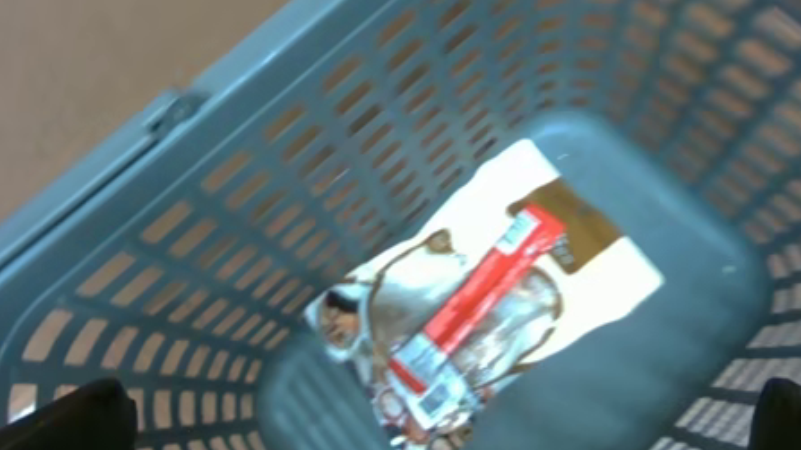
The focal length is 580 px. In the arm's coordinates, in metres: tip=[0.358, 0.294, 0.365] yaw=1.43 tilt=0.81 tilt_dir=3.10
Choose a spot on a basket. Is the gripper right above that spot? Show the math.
Basket: at (730, 36)
Where the gripper would land: (479, 417)
Offset right in the picture ≈ 0.144 m
Offset up in the picture ≈ 0.193 m
Picture right, in the arm's axes = (cos(yaw), sin(yaw)) = (cos(1.43), sin(1.43)) = (0.140, 0.990)
Picture up, in the arm's axes = (-sin(yaw), cos(yaw)) = (-0.990, 0.140)
Move = offset right × picture right + offset up × picture up = 0.144 × (0.140, 0.990) + 0.193 × (-0.990, 0.140) = (-0.171, 0.170) m
Goal = tip + move = (0.358, 0.294) + (-0.171, 0.170) = (0.187, 0.464) m
Length of the move = √((-0.171)² + 0.170²) = 0.241 m
Lined up (within 0.02 m)? 0.241 ≥ 0.02, so no
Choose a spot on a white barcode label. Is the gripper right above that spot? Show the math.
White barcode label: at (524, 225)
Where the gripper would land: (479, 417)
Offset right in the picture ≈ 0.037 m
Offset up in the picture ≈ 0.132 m
Picture right, in the arm's axes = (cos(yaw), sin(yaw)) = (cos(1.43), sin(1.43)) = (0.140, 0.990)
Picture up, in the arm's axes = (-sin(yaw), cos(yaw)) = (-0.990, 0.140)
Move = offset right × picture right + offset up × picture up = 0.037 × (0.140, 0.990) + 0.132 × (-0.990, 0.140) = (-0.126, 0.055) m
Goal = tip + move = (0.358, 0.294) + (-0.126, 0.055) = (0.232, 0.349) m
Length of the move = √((-0.126)² + 0.055²) = 0.137 m
Lined up (within 0.02 m)? 0.137 ≥ 0.02, so no
